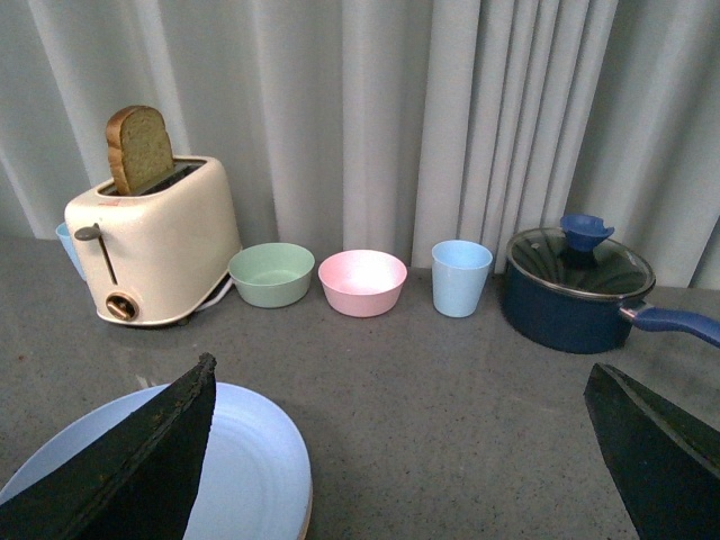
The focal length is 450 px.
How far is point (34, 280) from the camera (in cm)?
64.7
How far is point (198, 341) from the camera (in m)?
0.535
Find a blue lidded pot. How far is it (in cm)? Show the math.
Location: (578, 288)
Edges: (610, 227), (610, 349)
Span in pixels = 349 - 227 = 122 px
True span: about 14.1 cm
Distance from the camera = focal length * true span / span in pixels = 450 * 14.1 / 122 = 52.0 cm
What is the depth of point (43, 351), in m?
0.517
